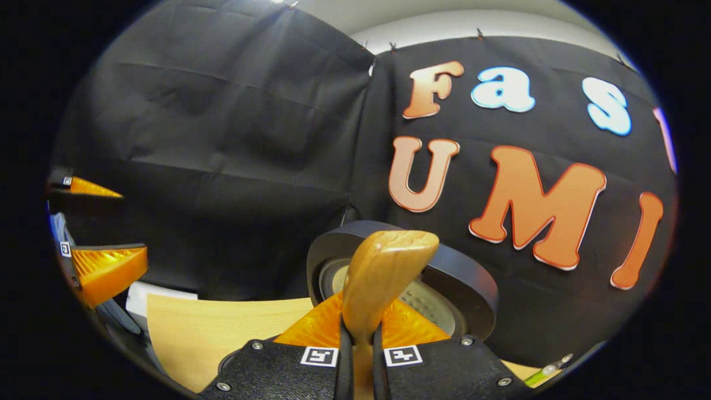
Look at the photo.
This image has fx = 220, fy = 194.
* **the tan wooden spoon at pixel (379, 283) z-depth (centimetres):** 8.4
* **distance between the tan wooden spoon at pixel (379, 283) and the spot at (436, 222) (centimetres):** 58.3
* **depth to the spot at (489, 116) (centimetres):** 49.7
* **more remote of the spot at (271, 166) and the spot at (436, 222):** spot at (271, 166)
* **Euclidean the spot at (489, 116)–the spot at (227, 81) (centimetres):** 99.8
